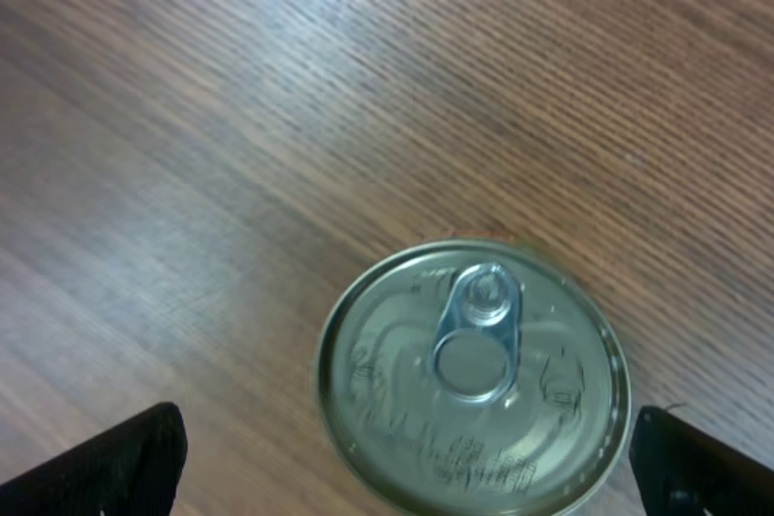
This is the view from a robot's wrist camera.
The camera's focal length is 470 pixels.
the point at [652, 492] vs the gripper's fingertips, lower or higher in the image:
lower
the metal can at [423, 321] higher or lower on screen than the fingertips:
higher
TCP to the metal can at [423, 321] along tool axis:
3.7 centimeters
